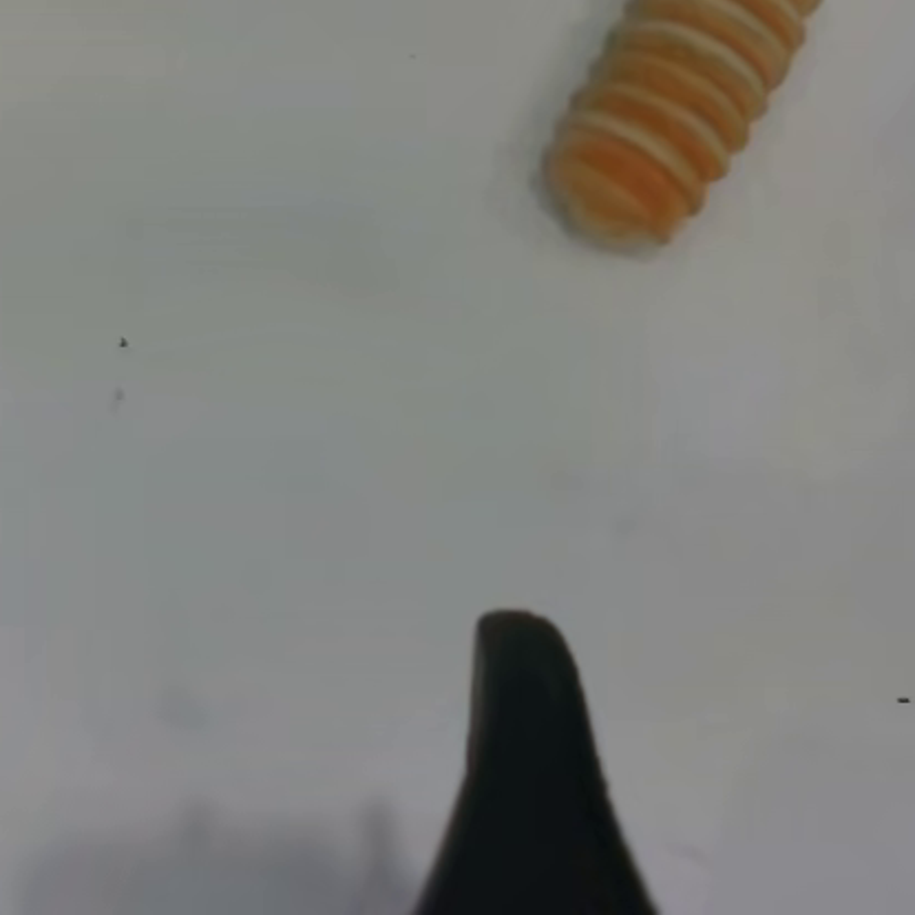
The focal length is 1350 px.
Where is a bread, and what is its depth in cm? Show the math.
Location: (681, 76)
Opposite edges: (610, 33), (757, 120)
Apparent span = √((757 − 610)² + (120 − 33)²) = 171 px
Real span ≈ 6.2 cm
Depth = focal length × real span ÷ apparent span = 1350 × 6.2 ÷ 171 = 48.9 cm
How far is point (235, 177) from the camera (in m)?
0.520
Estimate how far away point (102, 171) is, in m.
0.522
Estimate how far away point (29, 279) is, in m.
0.508
